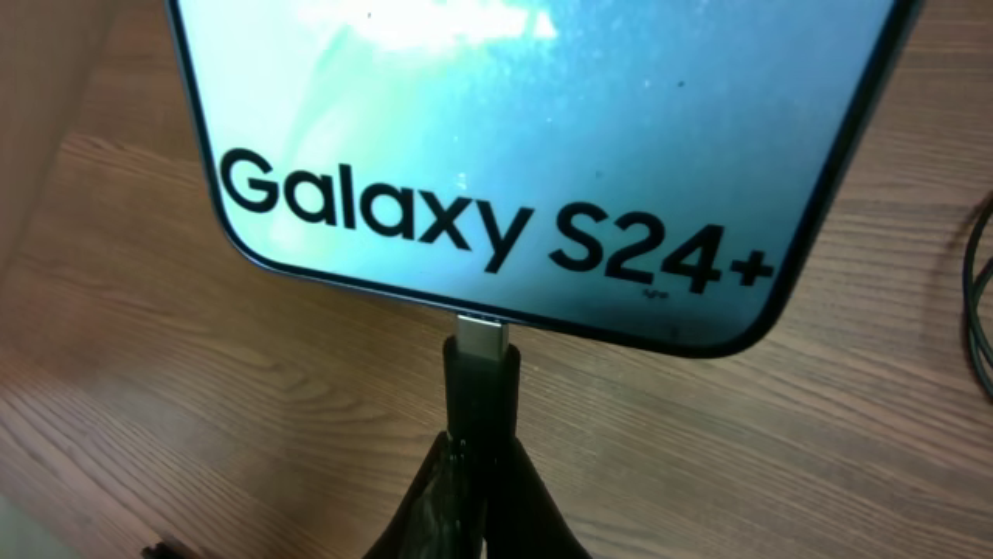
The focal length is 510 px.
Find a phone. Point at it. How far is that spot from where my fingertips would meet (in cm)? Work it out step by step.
Where the fingertips would meet: at (491, 462), depth: about 9.5 cm
Phone: at (546, 163), depth: about 5.6 cm
Ahead = object depth - fingertip depth = 5.6 - 9.5 = -3.9 cm
Right of the fingertips: about 0.6 cm
Down from the fingertips: about -4.7 cm
Straight-line distance = sqrt(ahead^2 + right^2 + down^2) = sqrt((-3.9)^2 + 0.6^2 + (-4.7)^2) = 6.1 cm
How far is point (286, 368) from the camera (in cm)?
47.8
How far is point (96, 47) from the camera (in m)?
0.674
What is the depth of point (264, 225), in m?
0.068
